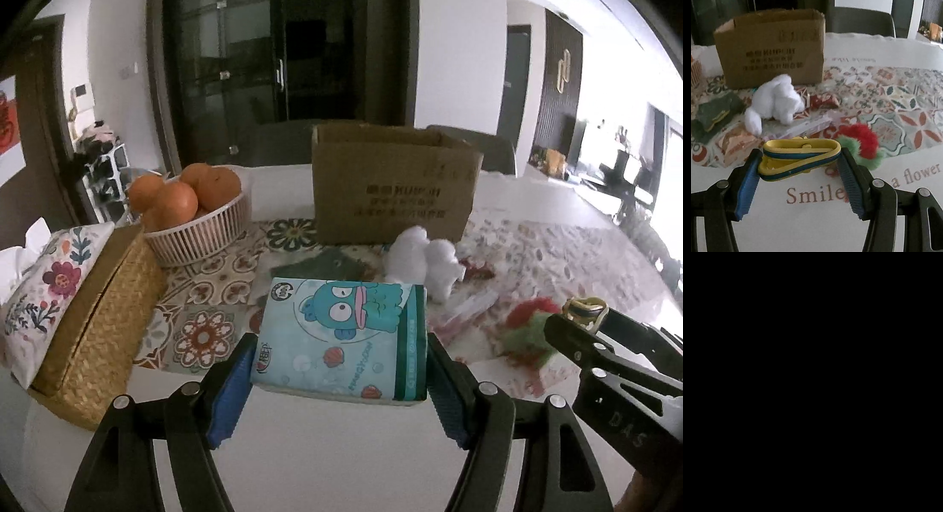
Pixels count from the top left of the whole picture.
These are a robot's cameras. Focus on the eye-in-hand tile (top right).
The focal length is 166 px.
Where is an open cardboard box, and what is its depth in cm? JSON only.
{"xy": [770, 50], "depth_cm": 31.7}
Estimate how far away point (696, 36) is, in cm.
142.4
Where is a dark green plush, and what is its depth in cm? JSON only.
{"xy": [717, 115], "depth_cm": 29.3}
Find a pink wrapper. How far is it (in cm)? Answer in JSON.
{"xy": [810, 126], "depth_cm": 26.9}
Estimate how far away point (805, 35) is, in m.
0.298
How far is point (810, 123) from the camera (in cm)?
27.5
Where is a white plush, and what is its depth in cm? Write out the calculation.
Pixel: (776, 101)
Opposite edges: (744, 121), (797, 92)
Apparent span = √((797 − 744)² + (121 − 92)²) = 60 px
True span ≈ 10.4 cm
Depth = focal length × true span ÷ apparent span = 166 × 10.4 ÷ 60 = 28.8 cm
